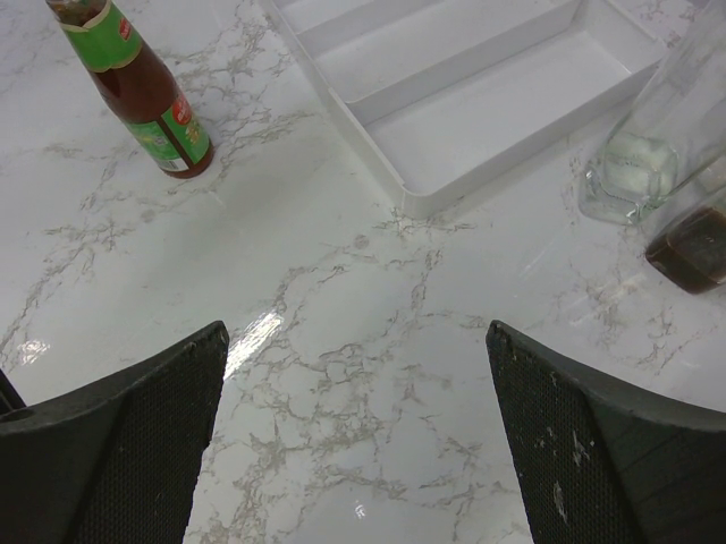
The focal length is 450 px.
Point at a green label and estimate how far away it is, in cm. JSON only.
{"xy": [107, 42], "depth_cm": 27.5}
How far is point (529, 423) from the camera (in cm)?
11.3
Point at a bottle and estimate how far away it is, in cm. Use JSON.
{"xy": [140, 90], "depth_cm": 31.0}
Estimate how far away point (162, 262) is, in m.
0.381
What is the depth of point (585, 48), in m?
0.432
